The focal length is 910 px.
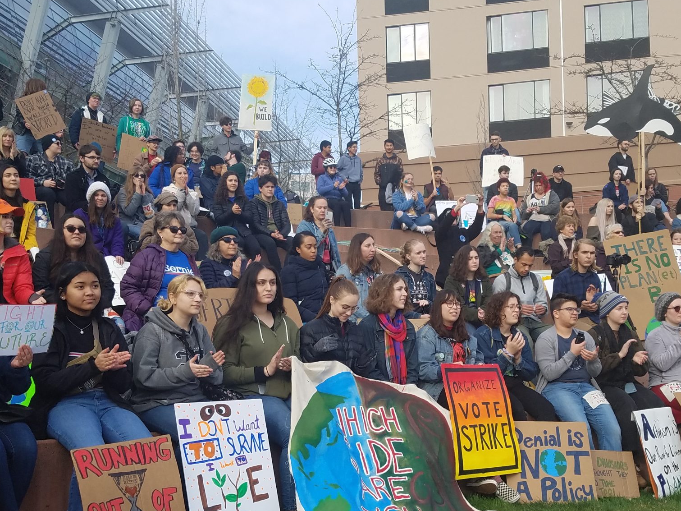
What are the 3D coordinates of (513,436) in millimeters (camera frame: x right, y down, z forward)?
(1426, 1495, 7391)

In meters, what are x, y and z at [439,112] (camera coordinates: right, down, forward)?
(4.14, -5.92, 38.52)

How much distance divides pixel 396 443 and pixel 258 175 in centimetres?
813

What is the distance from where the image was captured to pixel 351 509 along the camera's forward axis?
6.00 meters

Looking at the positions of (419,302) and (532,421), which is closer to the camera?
(532,421)

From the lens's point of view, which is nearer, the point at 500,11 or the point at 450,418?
the point at 450,418

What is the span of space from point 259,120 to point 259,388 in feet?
37.5

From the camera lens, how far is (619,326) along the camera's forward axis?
8.84 m

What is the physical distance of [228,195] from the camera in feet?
43.7

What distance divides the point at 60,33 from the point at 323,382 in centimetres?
2992

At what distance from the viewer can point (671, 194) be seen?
2897cm

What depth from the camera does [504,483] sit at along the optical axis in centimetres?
725

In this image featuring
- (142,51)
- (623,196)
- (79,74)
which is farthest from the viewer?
(142,51)

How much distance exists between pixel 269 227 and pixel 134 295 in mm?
4955

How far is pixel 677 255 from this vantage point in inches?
548

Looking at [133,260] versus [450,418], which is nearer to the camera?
[450,418]

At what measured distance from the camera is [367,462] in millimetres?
6452

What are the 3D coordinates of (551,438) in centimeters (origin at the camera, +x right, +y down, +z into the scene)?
(177, 154, 751)

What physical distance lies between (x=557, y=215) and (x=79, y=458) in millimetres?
12155

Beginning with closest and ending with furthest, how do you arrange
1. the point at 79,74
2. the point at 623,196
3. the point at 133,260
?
the point at 133,260 < the point at 623,196 < the point at 79,74

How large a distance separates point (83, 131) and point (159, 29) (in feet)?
61.7

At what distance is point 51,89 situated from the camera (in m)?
26.0

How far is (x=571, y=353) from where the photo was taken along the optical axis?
8214mm
